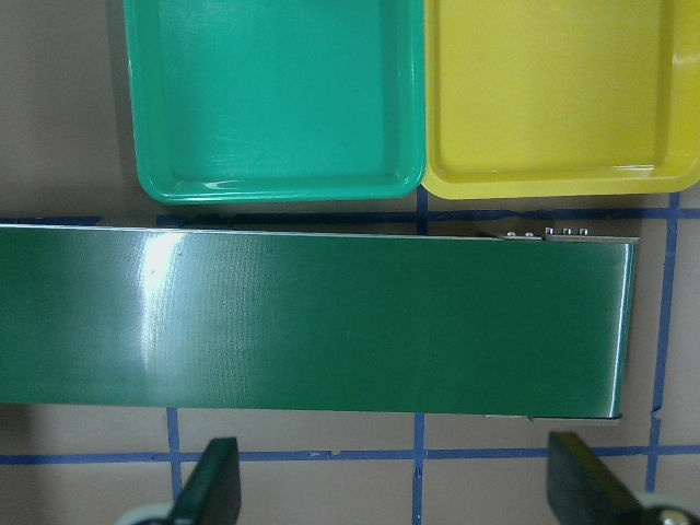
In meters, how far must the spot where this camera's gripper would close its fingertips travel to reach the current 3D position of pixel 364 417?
0.359

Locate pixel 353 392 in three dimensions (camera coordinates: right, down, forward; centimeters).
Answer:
(0.1, 10.9, 42.7)

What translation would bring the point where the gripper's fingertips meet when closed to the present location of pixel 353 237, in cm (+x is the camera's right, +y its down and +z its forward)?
(-1.0, -7.7, 24.7)

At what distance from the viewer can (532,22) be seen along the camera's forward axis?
448mm

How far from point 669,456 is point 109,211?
1.977ft

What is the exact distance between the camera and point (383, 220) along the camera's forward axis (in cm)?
47.6

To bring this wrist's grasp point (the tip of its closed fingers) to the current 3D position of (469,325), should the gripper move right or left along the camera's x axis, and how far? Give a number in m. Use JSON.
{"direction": "right", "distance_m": 0.085}

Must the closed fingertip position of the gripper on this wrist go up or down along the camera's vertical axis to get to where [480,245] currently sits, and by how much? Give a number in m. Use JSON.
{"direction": "up", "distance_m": 0.071}

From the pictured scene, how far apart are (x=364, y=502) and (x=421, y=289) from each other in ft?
0.824

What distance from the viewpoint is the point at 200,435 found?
1.669ft

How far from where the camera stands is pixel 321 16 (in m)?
0.445

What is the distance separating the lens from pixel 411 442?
20.07 inches

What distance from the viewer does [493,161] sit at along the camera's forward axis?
1.534ft

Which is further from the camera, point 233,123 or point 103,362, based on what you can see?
point 233,123

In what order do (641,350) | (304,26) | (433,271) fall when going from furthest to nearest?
1. (641,350)
2. (304,26)
3. (433,271)

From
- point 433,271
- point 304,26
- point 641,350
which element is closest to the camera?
point 433,271

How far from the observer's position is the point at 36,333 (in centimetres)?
41.7

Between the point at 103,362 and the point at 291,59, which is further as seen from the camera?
the point at 291,59

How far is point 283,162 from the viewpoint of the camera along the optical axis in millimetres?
464

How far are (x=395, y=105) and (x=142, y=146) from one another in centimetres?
22.4

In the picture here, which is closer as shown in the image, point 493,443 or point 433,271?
point 433,271

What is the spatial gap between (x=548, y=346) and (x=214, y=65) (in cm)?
37.6

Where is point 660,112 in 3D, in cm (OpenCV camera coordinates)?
(27.9, -13.7, 45.9)

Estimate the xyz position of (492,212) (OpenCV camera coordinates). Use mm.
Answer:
(131, -47, 476)

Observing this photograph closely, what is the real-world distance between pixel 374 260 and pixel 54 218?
306mm

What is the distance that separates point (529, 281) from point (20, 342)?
421 mm

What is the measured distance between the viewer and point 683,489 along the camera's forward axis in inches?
20.46
